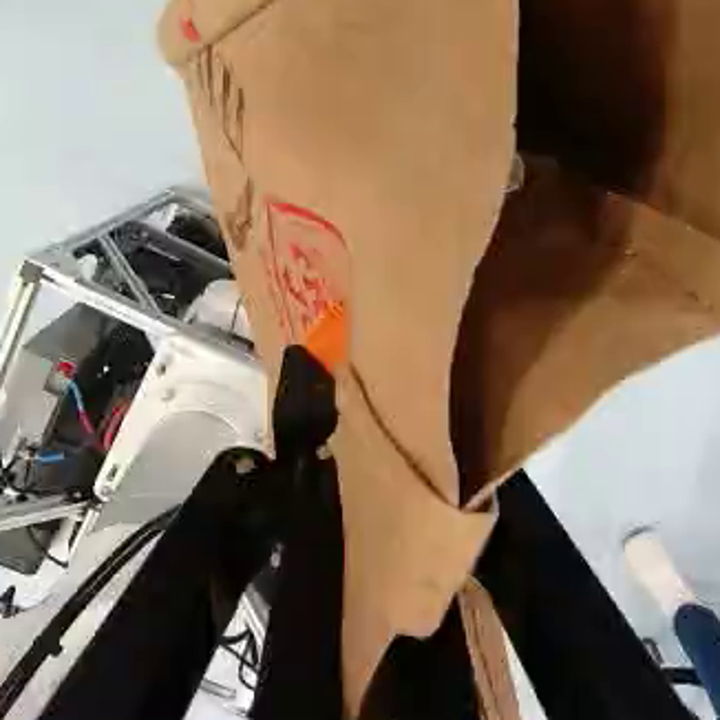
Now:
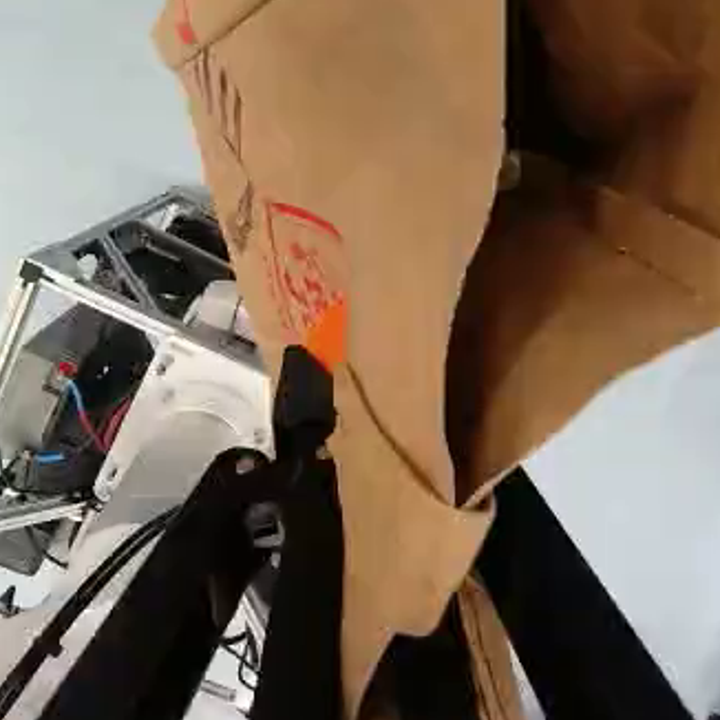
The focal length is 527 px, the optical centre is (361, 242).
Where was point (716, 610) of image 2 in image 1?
out of view
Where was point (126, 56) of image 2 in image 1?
out of view
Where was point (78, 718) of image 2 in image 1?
on the gripper
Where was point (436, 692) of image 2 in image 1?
on the gripper
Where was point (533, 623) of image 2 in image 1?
on the gripper
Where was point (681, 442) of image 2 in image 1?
out of view
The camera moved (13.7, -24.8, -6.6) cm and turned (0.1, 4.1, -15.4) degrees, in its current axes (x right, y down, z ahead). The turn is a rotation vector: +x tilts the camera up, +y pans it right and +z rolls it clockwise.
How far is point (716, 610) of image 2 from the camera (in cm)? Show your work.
In image 1: out of view, so can't triangulate
Depth by eye ≈ 152.8 cm
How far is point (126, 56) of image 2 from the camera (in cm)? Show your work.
In image 1: out of view, so can't triangulate
Depth by eye ≈ 107.4 cm
